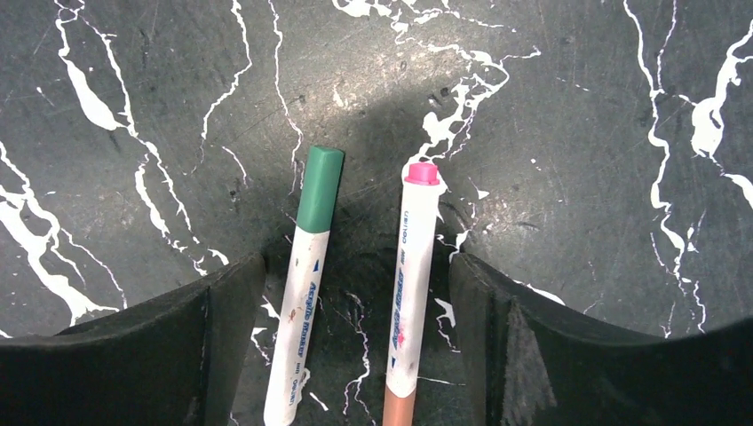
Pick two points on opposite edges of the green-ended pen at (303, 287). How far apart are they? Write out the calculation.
True size ≈ 1.2 cm
Endpoints: (286, 284), (318, 290)
Apparent size = √((318 - 286)² + (290 - 284)²) = 33 px
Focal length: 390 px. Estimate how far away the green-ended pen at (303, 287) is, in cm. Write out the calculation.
Distance from the camera = focal length · true size / apparent size = 390 · 1.2 / 33 = 14.2 cm
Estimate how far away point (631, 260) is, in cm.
15.2
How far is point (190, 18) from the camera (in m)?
0.132
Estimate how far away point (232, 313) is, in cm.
11.3
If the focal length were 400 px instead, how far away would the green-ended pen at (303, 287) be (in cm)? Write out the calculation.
Distance from the camera = focal length · true size / apparent size = 400 · 1.2 / 33 = 14.5 cm
